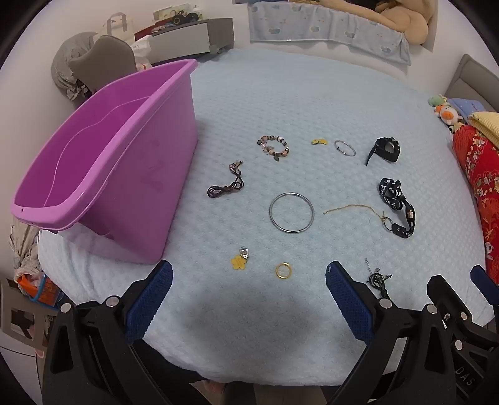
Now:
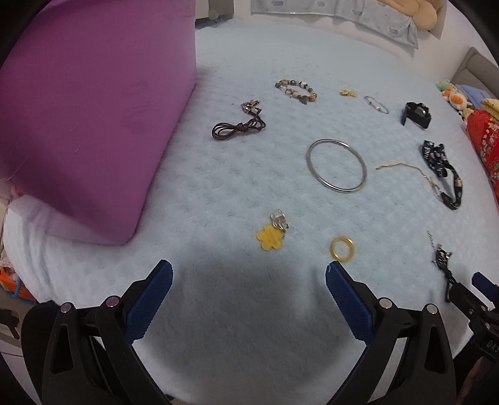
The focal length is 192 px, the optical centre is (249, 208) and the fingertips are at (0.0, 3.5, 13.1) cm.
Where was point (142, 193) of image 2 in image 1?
[164, 232]
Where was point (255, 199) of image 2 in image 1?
[232, 239]
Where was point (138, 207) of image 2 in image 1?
[163, 241]
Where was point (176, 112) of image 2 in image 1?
[184, 171]
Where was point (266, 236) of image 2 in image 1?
[236, 261]
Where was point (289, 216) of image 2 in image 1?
[252, 250]
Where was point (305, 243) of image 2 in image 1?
[260, 266]
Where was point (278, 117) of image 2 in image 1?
[254, 176]
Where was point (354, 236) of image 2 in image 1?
[293, 263]
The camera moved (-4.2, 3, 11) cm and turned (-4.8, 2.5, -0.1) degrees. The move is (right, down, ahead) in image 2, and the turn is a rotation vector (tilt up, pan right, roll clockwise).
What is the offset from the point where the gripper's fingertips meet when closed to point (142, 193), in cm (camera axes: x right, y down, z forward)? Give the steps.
Match in image 1: (164, 232)
Lens distortion: too large to triangulate
Depth ≈ 15.3 cm
Right of the camera ≈ -9.7 cm
Down from the camera ≈ -1.3 cm
Offset = (right, down, depth) − fingertips = (-9.7, -1.3, 15.3) − (0.0, 3.5, 13.1) = (-9.7, -4.8, 2.2) cm
Between the fingers? no
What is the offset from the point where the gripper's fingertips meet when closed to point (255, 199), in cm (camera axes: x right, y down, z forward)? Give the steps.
Match in image 1: (232, 239)
Lens distortion: small
Corrected for the turn = (232, 239) rotated by (4.8, -2.5, 0.1) degrees = (224, 223)
Shift in x = 224 − 255 = -31 px
Pixels from centre = 224 − 249 = -25 px
Depth = (focal length × move right − pixels from centre × move ahead) ÷ shift = (192 × (-4.2) − (-25) × 11) ÷ (-31) = (-806.4 − (-275)) ÷ (-31) = -531.4 ÷ (-31) = 17.1 cm
Right of the camera = (x − centre x) × depth ÷ focal length = (255 − 249) × 17.1 ÷ 192 = 0.5 cm
Down from the camera = (y − centre y) × depth ÷ focal length = (199 − 208) × 17.1 ÷ 192 = -0.8 cm
Offset = (right, down, depth) − fingertips = (0.5, -0.8, 17.1) − (0.0, 3.5, 13.1) = (0.5, -4.3, 4.0) cm
Between the fingers? no
